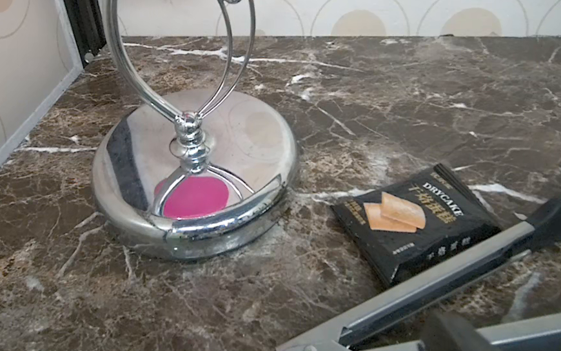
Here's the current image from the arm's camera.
Could you tell me how far apart point (26, 86) and point (443, 113) really are?
Options: 113 mm | 397 mm | 212 mm | 60 mm
Answer: 397 mm
Could you tell me how far apart point (74, 151) and point (260, 89) really are?
Options: 166 mm | 80 mm
Answer: 166 mm
Could you tell me how far apart point (108, 299) and point (150, 142) really are?
Options: 64 mm | 101 mm | 160 mm | 251 mm
Answer: 101 mm
Can you tell how far point (443, 113) is from the camera?
Options: 699 mm | 352 mm
Answer: 352 mm
